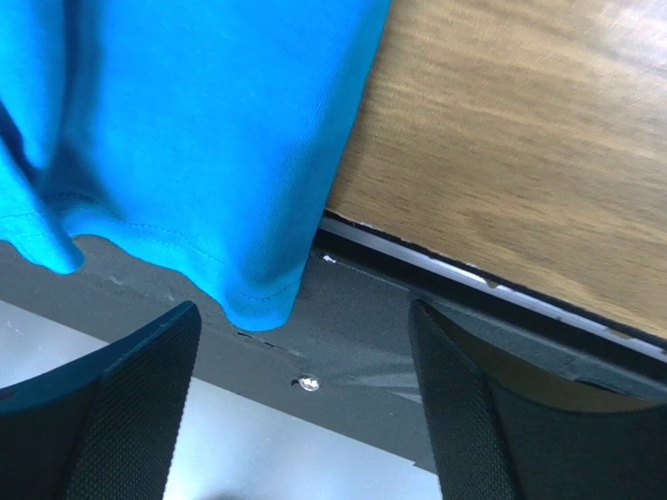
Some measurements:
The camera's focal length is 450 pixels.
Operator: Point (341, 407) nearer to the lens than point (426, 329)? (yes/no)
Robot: No
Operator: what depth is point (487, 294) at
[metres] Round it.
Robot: About 0.15 m
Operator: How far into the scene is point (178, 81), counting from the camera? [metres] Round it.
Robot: About 0.11 m
